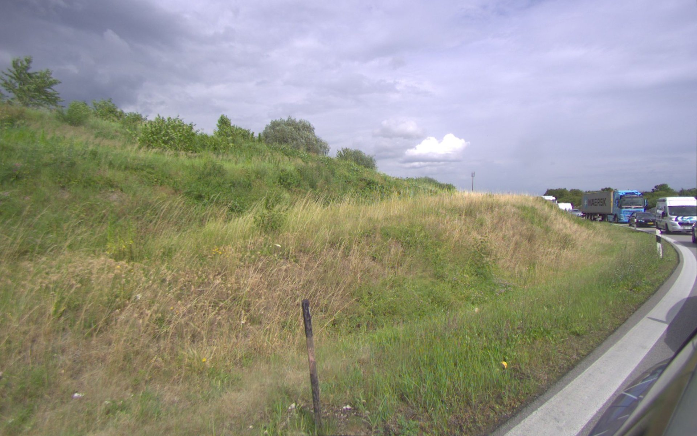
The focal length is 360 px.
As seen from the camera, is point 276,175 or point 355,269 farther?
point 276,175

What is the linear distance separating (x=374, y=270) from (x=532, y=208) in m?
15.5

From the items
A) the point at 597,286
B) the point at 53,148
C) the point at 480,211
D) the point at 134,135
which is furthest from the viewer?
the point at 134,135

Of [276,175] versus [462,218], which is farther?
[276,175]

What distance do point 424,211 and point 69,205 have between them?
1046 cm

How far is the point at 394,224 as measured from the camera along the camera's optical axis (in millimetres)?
9588

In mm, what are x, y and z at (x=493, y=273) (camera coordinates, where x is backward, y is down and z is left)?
(-8784, 1396, -3648)

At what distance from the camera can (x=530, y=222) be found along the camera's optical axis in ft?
55.7

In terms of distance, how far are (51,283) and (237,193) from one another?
8.25 metres

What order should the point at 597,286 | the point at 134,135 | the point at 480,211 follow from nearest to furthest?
the point at 597,286 < the point at 480,211 < the point at 134,135

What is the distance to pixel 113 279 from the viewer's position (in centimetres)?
488

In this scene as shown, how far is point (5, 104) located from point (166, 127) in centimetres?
600

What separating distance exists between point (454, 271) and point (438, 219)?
4.12 metres

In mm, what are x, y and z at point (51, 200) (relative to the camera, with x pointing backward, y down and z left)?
(-8435, -299, 6846)

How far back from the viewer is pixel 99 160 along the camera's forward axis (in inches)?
437

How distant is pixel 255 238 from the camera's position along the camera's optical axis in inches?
273

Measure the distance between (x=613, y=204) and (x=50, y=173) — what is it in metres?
56.3

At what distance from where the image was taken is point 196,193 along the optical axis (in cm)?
1165

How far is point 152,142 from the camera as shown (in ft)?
52.7

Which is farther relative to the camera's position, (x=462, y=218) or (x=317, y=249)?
(x=462, y=218)

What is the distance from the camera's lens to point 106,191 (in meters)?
9.87

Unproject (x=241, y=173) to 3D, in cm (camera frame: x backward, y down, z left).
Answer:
(-1399, -151, 395)

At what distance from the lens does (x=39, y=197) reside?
847 cm
